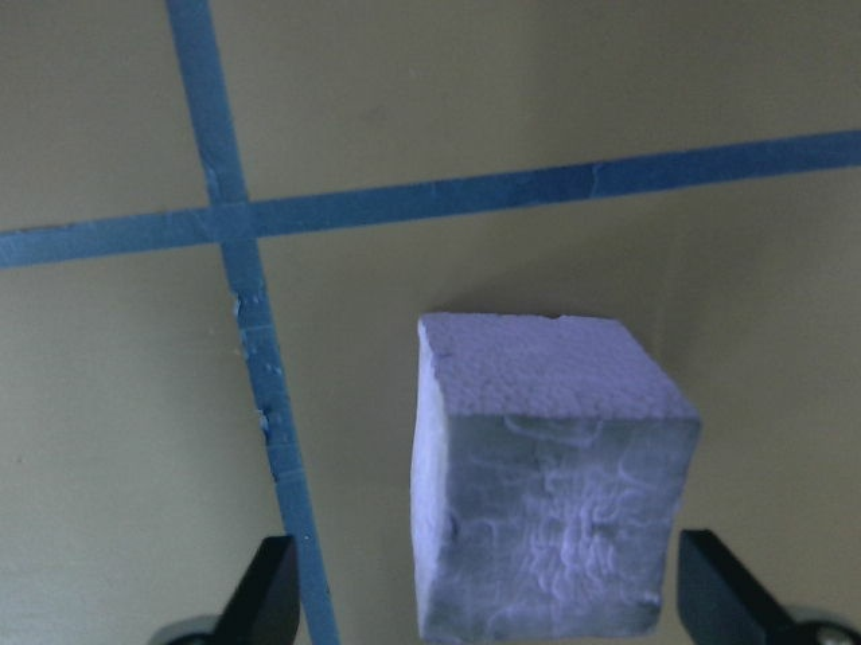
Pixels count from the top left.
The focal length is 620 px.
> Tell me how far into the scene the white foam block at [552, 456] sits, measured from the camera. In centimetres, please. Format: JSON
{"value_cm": 13.0}
